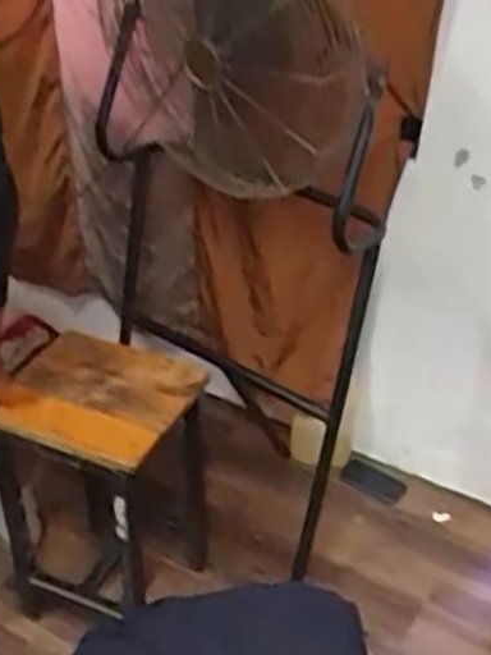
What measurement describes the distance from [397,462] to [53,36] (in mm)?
1286

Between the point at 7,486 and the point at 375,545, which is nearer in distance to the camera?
the point at 7,486

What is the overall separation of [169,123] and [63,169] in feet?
1.823

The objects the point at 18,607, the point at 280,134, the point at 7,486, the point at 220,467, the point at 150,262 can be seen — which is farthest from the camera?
the point at 220,467

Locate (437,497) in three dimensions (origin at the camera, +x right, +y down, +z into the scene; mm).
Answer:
(443, 391, 2065)

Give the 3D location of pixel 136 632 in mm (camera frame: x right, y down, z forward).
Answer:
(-137, 382, 1107)

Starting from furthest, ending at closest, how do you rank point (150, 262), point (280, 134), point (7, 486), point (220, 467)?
point (220, 467), point (150, 262), point (7, 486), point (280, 134)

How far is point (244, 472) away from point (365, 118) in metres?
1.061

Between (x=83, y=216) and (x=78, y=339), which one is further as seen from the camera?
(x=83, y=216)

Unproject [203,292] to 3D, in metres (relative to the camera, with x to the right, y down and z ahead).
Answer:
(-0.089, -0.074, 1.946)

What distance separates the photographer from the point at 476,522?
2003 millimetres

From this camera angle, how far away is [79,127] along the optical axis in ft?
6.392

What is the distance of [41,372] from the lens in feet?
5.068

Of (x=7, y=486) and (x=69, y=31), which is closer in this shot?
(x=7, y=486)

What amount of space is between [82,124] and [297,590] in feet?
3.832

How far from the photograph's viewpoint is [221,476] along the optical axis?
2.160 m

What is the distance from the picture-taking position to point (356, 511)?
6.587 ft

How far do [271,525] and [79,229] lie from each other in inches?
32.45

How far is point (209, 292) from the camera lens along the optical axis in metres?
1.937

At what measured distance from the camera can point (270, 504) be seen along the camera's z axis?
208.8 centimetres

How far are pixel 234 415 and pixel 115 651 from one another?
114.4 centimetres

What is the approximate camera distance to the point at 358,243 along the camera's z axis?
5.056 ft

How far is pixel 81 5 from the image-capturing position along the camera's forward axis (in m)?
1.717
